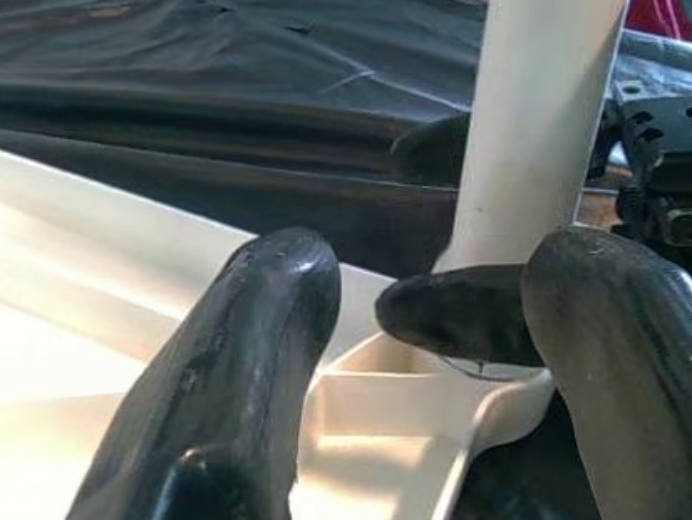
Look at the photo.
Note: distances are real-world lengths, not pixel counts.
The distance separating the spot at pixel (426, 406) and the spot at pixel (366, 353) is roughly 1.0 inches.
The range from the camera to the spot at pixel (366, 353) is 8.6 inches.
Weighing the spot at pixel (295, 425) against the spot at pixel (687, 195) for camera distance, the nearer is the spot at pixel (295, 425).
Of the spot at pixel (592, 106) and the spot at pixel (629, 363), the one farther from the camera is the spot at pixel (592, 106).
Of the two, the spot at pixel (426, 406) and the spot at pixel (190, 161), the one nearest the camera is the spot at pixel (426, 406).
